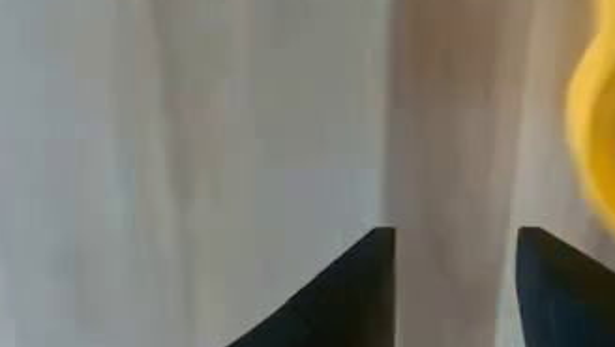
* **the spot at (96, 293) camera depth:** 9.3 inches
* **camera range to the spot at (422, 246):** 8.2 inches
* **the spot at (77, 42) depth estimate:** 8.0 inches
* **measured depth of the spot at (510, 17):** 6.9 inches
